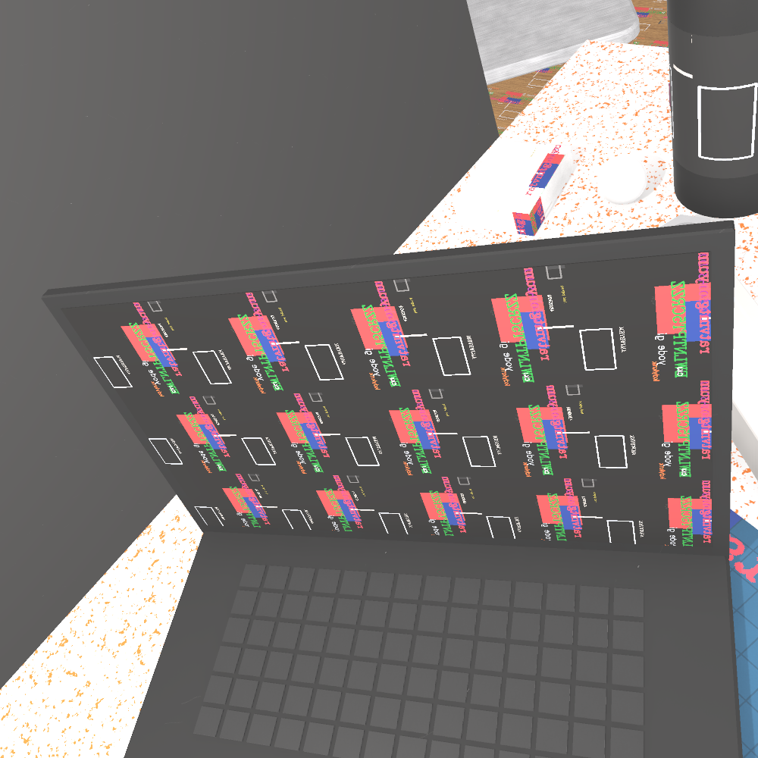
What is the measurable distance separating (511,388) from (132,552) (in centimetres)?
35.3

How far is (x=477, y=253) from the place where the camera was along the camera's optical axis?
336 millimetres

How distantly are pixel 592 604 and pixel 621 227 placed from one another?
328 millimetres

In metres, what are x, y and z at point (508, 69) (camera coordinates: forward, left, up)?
(1.500, -0.255, 0.610)

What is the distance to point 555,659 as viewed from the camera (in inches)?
16.83

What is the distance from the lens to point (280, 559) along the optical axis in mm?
527

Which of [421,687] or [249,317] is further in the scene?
[421,687]

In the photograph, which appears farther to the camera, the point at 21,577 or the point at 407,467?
the point at 21,577

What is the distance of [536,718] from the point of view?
0.413m

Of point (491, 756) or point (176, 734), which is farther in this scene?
point (176, 734)

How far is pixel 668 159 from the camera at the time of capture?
0.660 m

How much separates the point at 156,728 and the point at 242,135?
51.7cm

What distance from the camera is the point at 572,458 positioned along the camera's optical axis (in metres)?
0.409

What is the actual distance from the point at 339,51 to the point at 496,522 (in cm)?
53.9

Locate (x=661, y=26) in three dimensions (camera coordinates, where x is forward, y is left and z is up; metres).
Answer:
(2.201, -0.816, 1.018)

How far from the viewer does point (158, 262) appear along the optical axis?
2.335 ft

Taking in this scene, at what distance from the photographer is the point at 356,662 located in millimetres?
464
